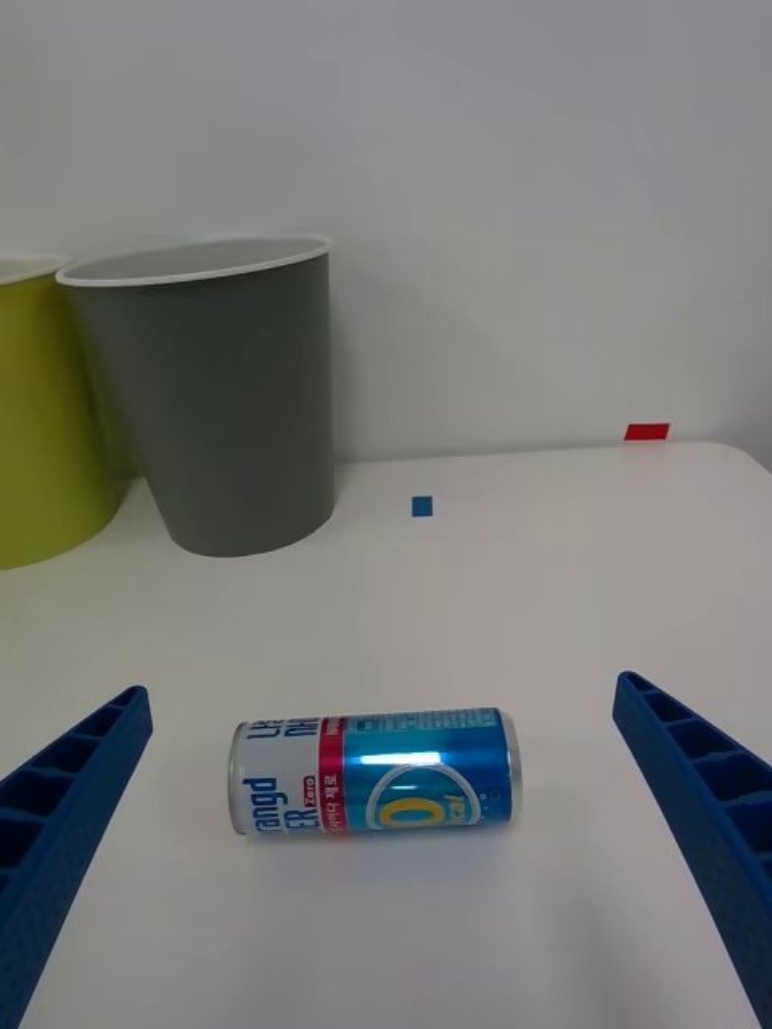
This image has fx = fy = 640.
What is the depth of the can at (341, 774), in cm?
29.3
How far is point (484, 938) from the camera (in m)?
0.263
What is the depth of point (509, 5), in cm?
48.4
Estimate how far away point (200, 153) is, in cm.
53.9
